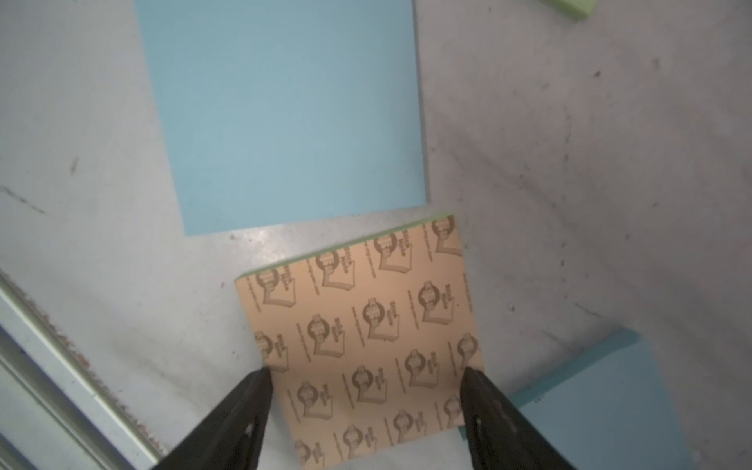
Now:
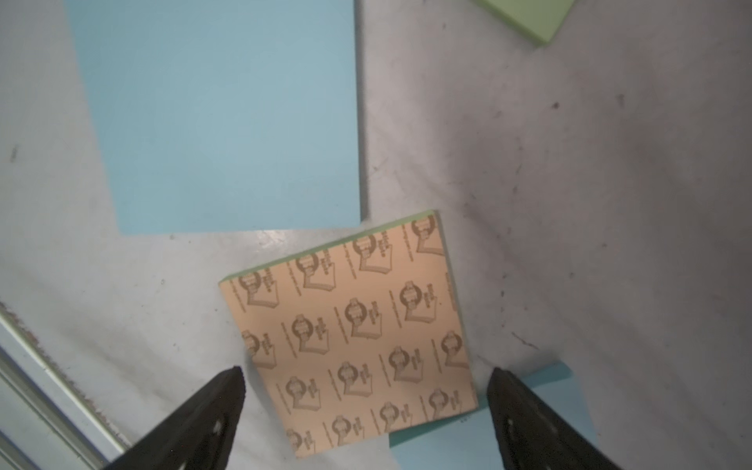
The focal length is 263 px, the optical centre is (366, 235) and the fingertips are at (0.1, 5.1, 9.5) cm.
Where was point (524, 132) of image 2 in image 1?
[570, 101]
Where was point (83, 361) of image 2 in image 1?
[136, 381]
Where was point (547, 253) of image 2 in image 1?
[602, 218]
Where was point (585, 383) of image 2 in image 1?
[654, 349]
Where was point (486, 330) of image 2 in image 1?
[549, 303]
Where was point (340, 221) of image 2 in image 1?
[403, 202]
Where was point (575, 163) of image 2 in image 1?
[620, 127]
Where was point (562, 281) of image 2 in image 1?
[619, 245]
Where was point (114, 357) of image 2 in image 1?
[169, 374]
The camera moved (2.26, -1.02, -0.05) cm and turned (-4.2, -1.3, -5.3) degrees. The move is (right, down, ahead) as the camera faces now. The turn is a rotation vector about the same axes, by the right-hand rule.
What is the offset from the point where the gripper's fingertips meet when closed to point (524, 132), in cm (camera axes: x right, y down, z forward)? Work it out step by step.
Match in image 1: (570, 101)
Lens distortion: small
With the camera's turn undone = (570, 101) rotated by (4.2, 1.3, 5.3) degrees = (601, 94)
Parallax in x = 601 - 524 = 77 px
Pixels from centre = 601 - 366 = 235 px
Depth = (focal length * move right - pixels from centre * move ahead) / parallax = (263 * 2.26 - 235 * (-0.05)) / 77 = (594.38 - (-11.75)) / 77 = 606.13 / 77 = 7.9 cm
Right of the camera ~ 4.8 cm
Down from the camera ~ -2.9 cm
From the fingertips = (right, down, depth) - fingertips = (4.8, -2.9, 7.9) - (0.1, 5.1, 9.5) = (4.7, -8.0, -1.6) cm
Between the fingers? no
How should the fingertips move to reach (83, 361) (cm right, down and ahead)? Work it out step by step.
Match in image 1: (136, 381)
Lens distortion: small
With the camera's turn undone = (136, 381) rotated by (4.2, 1.3, 5.3) degrees = (143, 334)
Parallax in x = 143 - 83 = 60 px
Pixels from centre = 143 - 366 = -223 px
Depth = (focal length * move right - pixels from centre * move ahead) / parallax = (263 * 2.26 - (-223) * (-0.05)) / 60 = (594.38 - 11.15) / 60 = 583.23 / 60 = 9.7 cm
Right of the camera ~ -10.5 cm
Down from the camera ~ 4.4 cm
From the fingertips = (right, down, depth) - fingertips = (-10.5, 4.4, 9.7) - (0.1, 5.1, 9.5) = (-10.6, -0.7, 0.2) cm
Between the fingers? no
